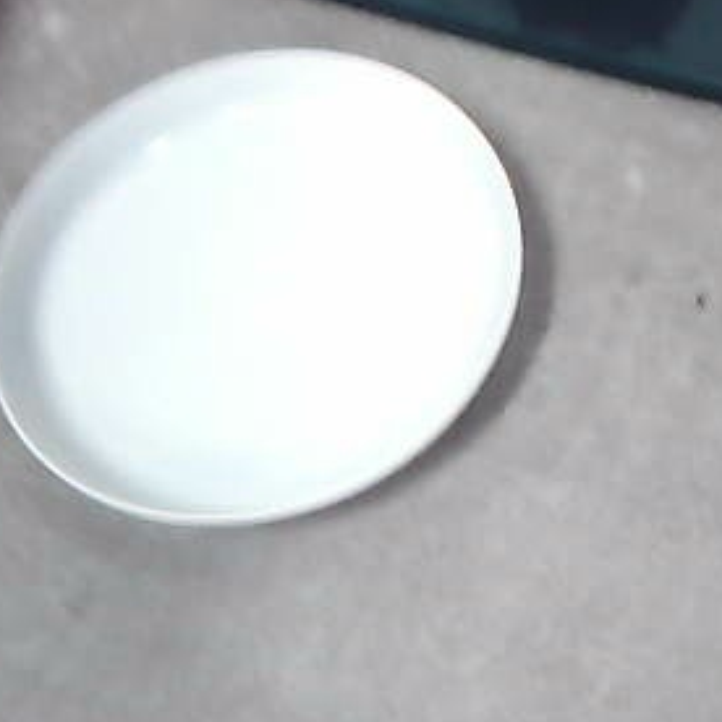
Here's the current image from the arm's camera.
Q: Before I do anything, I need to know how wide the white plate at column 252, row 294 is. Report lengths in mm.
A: approximately 187 mm
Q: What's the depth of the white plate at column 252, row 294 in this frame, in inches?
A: approximately 16.3 in
